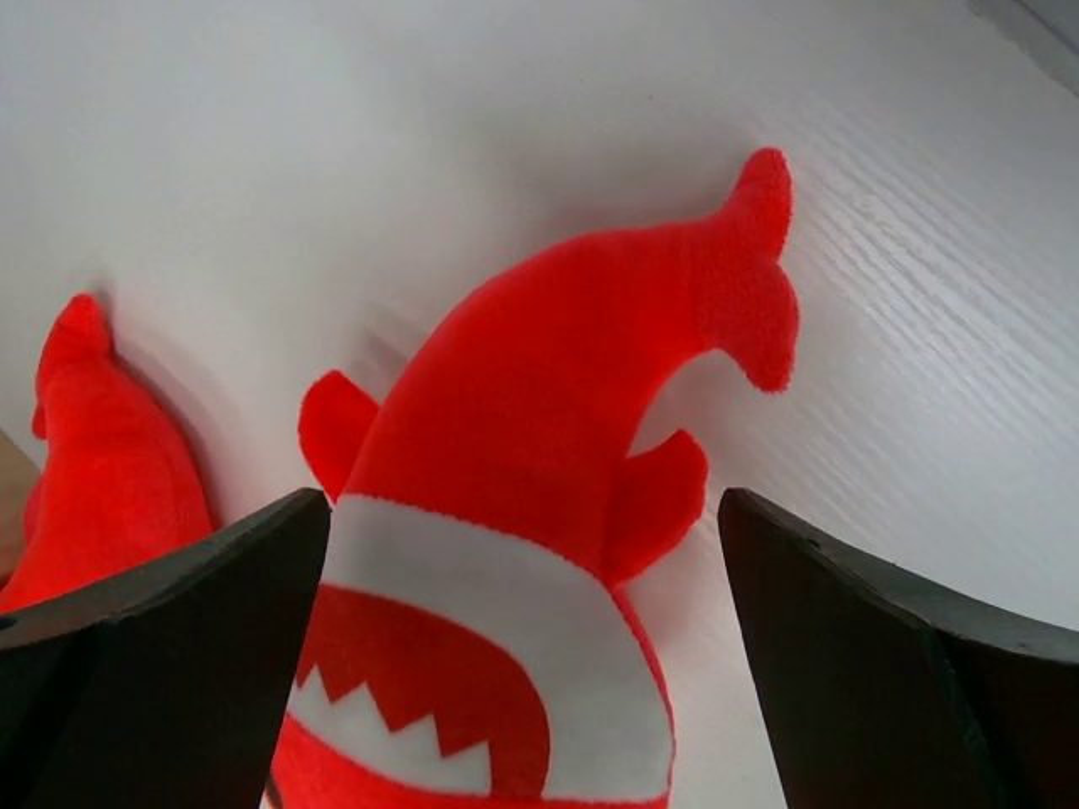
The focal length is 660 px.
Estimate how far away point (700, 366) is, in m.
0.196
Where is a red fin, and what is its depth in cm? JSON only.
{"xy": [658, 498], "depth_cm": 17.3}
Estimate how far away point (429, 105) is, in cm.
20.1
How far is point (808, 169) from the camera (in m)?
0.174
